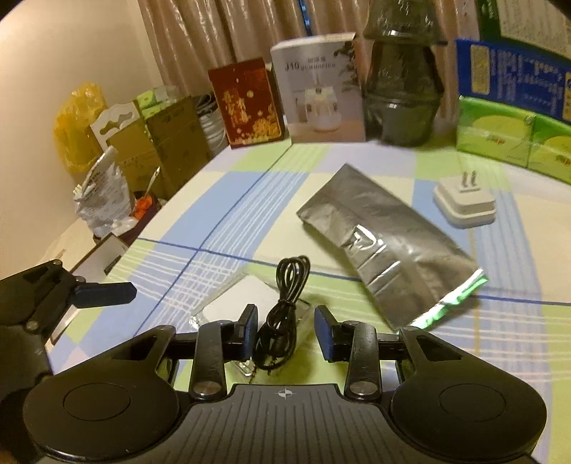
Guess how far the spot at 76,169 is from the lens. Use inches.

About 40.5 in from the camera.

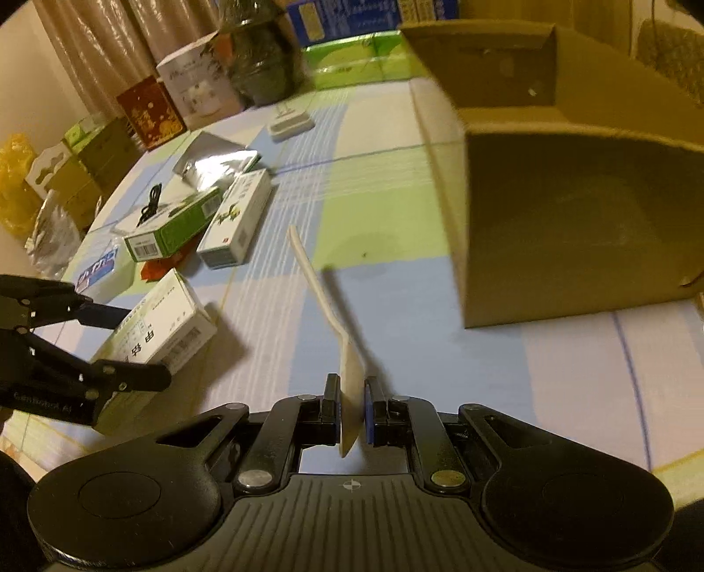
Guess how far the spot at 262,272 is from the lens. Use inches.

About 10.9 in from the camera.

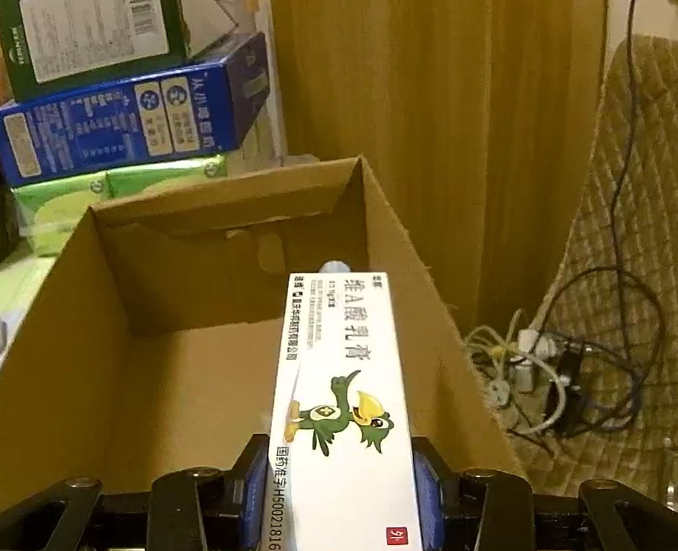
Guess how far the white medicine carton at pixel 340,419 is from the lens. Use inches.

About 5.2 in from the camera.

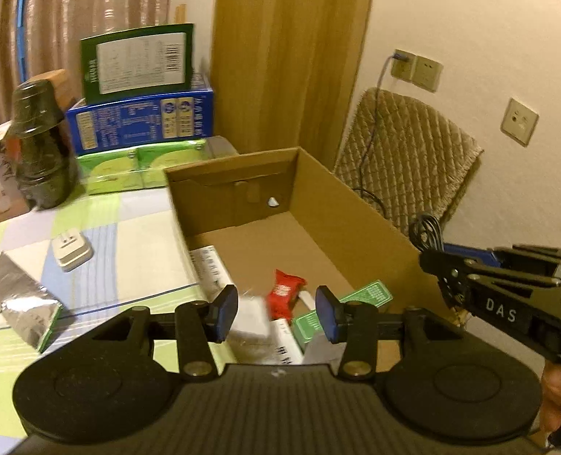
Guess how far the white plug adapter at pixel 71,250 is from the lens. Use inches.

About 12.6 in from the camera.

